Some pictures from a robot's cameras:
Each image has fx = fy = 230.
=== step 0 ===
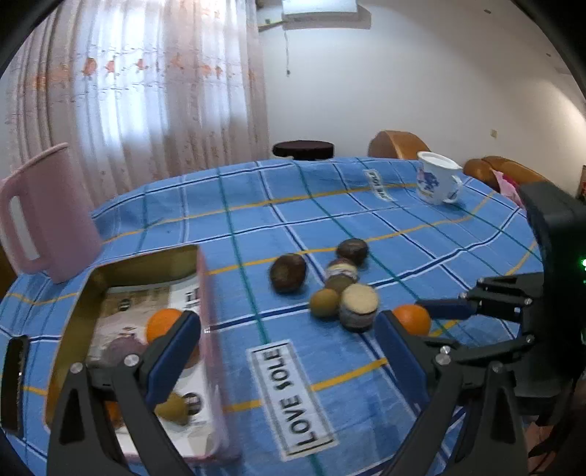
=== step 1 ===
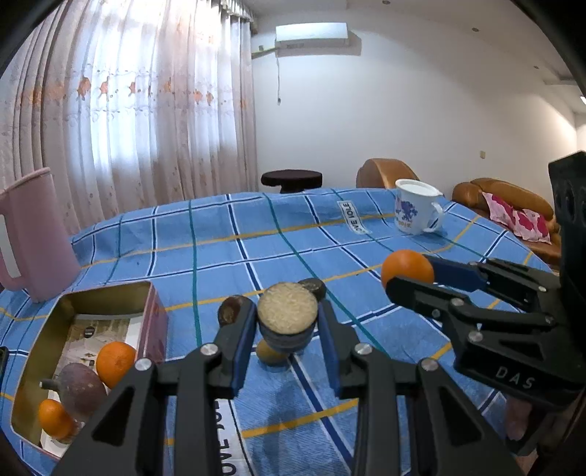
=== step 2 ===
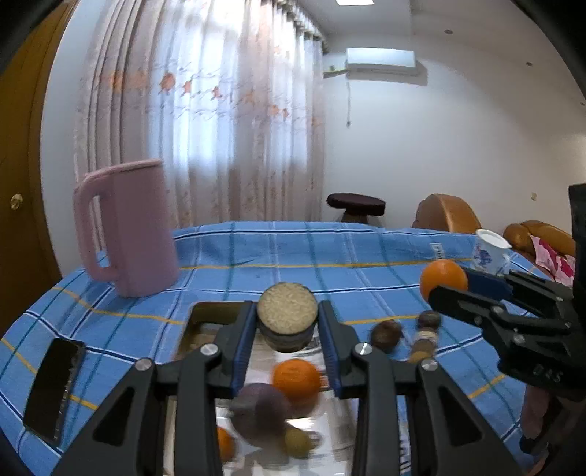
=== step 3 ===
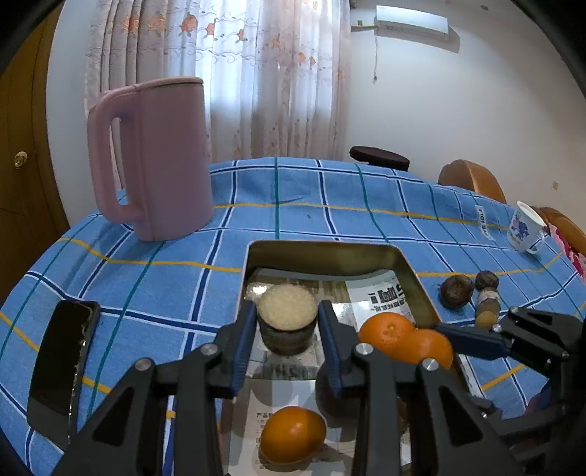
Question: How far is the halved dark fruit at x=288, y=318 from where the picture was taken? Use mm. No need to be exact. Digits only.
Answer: 111

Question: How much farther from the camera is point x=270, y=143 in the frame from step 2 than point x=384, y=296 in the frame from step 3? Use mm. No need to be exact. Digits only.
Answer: 1362

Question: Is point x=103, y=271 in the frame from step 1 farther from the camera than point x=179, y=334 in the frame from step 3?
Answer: Yes

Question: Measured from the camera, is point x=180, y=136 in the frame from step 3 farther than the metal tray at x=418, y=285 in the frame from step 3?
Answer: Yes

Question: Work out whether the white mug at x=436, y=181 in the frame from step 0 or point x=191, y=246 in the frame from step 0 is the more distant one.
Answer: white mug at x=436, y=181 in the frame from step 0

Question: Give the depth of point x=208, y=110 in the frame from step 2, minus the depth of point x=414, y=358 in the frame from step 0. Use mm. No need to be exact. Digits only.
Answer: 942

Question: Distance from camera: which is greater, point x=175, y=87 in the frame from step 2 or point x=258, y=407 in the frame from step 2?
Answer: point x=175, y=87 in the frame from step 2

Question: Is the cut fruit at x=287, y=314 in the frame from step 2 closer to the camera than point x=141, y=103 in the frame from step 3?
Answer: Yes

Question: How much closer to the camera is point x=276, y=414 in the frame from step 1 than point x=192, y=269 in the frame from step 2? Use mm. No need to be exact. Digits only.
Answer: 268

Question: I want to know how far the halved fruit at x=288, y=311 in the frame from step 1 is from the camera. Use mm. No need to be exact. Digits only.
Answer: 117

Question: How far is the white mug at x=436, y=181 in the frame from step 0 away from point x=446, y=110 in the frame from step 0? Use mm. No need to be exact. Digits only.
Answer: 2527

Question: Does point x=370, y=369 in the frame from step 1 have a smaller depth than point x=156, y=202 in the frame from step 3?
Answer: Yes

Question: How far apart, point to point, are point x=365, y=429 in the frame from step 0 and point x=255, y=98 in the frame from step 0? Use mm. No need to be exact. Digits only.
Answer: 2533

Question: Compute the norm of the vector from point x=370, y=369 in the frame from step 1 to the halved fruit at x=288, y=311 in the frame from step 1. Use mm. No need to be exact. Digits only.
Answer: 59

